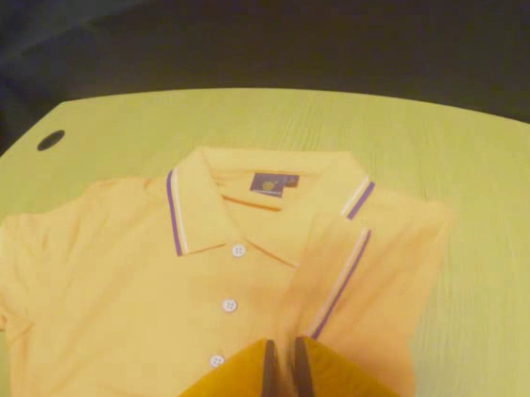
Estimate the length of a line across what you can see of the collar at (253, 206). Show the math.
Real size ~ 15.6 cm
Edge pixels: (168, 203), (358, 210)
Size in pixels = sqrt((358 - 168)**2 + (210 - 203)**2) = 190 px
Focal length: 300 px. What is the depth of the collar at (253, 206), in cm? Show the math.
Distance from the camera = focal length * real size / size in pixels = 300 * 15.6 / 190 = 24.6 cm
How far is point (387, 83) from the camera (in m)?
0.35
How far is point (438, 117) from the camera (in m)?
0.34
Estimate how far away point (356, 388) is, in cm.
9.3
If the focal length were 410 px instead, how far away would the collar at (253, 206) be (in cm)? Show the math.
Distance from the camera = focal length * real size / size in pixels = 410 * 15.6 / 190 = 33.7 cm
